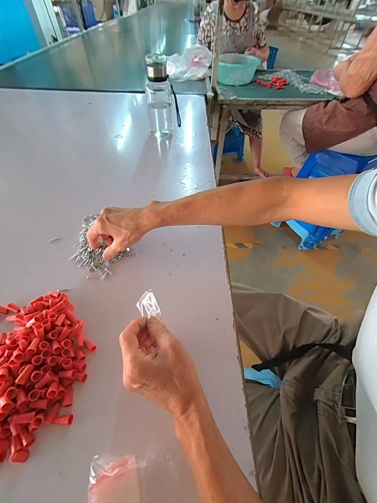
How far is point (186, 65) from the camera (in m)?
1.164
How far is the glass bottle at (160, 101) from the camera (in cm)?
73.1
